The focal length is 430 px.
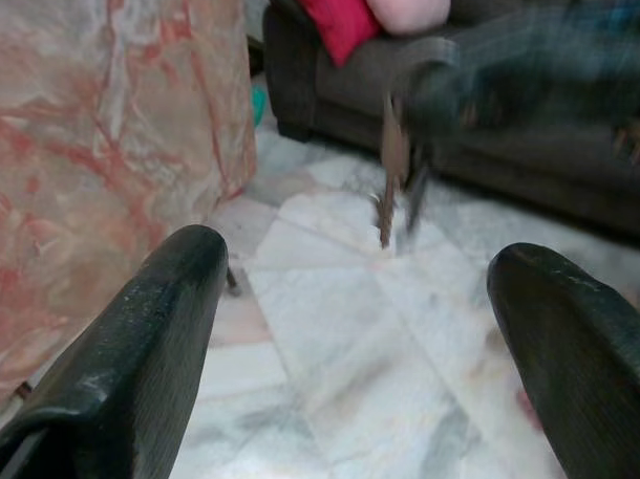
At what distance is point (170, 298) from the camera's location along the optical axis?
68 mm

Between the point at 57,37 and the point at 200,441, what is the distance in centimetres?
70.4

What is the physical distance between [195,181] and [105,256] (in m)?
0.236

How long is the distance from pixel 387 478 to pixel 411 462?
0.189 ft

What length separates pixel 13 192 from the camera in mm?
533

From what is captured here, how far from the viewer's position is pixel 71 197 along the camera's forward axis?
2.001 ft

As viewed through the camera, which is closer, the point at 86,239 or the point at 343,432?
the point at 86,239

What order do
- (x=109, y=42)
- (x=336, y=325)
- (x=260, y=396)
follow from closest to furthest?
(x=109, y=42), (x=260, y=396), (x=336, y=325)

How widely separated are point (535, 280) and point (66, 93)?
63.4cm

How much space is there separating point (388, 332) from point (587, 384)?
984 millimetres

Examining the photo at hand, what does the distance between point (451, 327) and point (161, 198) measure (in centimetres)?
73.3

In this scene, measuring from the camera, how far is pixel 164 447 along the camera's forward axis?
6.8 centimetres

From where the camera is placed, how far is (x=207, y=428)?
0.829 meters

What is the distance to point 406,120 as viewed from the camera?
0.113 m

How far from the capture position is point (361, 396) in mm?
898

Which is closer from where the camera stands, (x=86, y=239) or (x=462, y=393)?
(x=86, y=239)

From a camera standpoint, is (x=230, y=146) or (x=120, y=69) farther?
(x=230, y=146)

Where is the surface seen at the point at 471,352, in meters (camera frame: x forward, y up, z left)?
(0.995, -0.269, -0.359)

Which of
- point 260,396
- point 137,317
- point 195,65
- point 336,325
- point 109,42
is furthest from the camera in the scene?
point 336,325

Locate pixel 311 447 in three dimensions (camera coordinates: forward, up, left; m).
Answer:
(0.817, -0.403, 0.017)

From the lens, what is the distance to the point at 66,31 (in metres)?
0.532

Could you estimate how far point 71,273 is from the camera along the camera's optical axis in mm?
649

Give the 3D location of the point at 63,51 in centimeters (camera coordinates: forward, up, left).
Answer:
(53.7, 23.6, 32.2)
